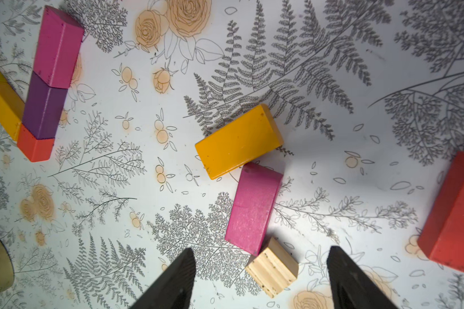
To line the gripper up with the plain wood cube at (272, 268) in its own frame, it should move 0.9 centimeters right and 4.8 centimeters down.
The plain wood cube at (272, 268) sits 5.5 centimeters from the gripper's fingertips.
